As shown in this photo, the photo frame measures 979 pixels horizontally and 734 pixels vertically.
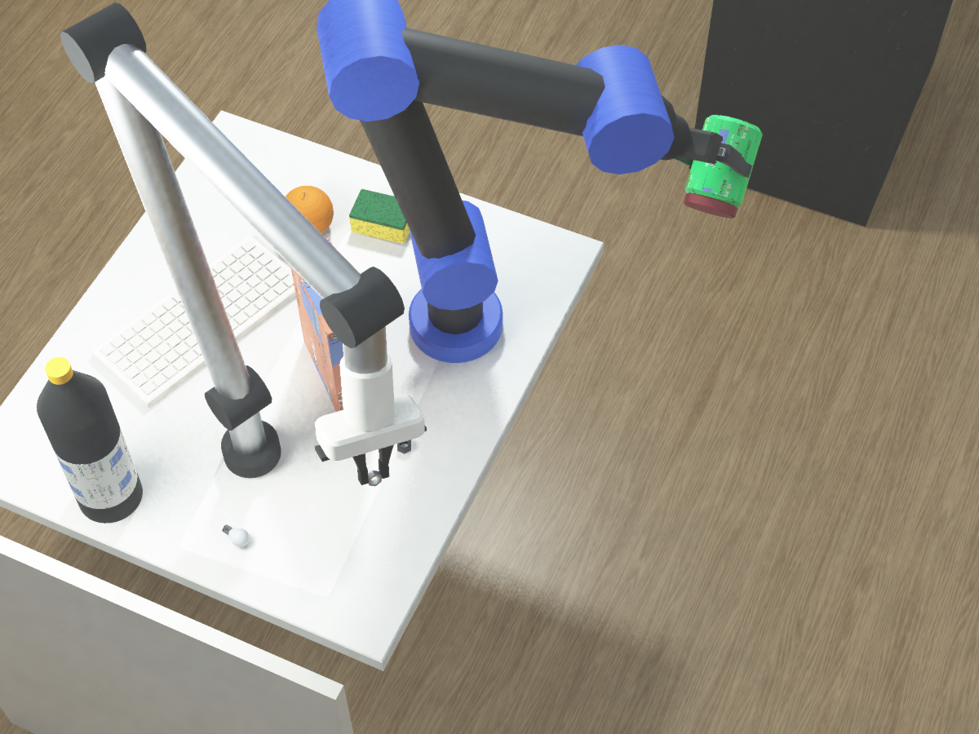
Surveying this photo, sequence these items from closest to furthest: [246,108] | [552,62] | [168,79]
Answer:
[168,79], [552,62], [246,108]

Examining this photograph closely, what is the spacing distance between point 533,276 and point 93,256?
47.71 inches

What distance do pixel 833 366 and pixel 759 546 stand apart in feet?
1.405

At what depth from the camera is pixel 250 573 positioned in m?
2.095

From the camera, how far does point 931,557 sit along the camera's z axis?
2.815 metres

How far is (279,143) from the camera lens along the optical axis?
252.3cm

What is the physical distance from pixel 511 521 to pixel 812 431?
1.948 ft

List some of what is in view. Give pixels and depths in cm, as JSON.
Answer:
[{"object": "sponge", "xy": [378, 217], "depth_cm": 238.4}, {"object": "jar", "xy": [719, 178], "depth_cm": 209.9}]

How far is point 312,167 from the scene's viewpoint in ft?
8.181

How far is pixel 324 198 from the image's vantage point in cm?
237.4

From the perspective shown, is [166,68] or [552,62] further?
[166,68]

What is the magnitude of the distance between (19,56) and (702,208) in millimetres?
1995

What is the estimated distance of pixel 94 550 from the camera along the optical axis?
2.835 m

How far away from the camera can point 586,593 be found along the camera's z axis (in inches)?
109.46

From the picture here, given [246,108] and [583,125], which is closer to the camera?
[583,125]

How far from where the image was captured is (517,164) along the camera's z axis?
10.965ft

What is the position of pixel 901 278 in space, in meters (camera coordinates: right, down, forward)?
(0.822, -0.177, 3.165)

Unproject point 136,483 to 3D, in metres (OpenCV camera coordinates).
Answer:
(-0.474, 0.156, 2.129)
